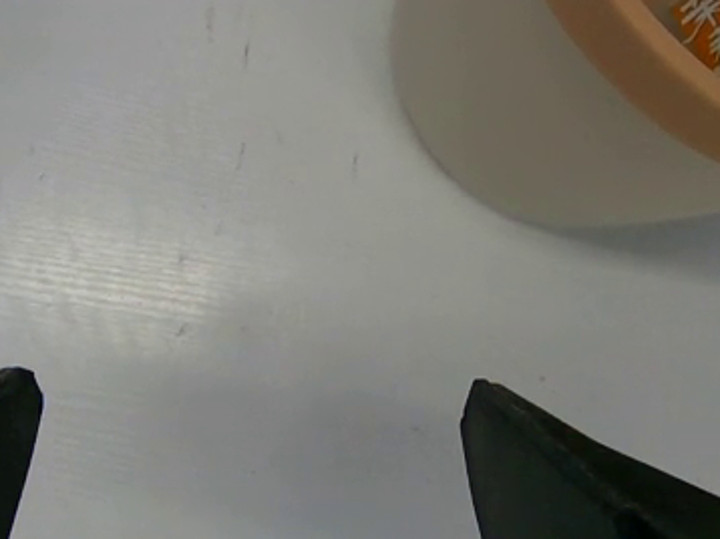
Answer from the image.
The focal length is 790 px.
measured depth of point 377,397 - 44 cm
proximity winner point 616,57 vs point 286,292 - point 616,57
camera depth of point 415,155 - 45 cm
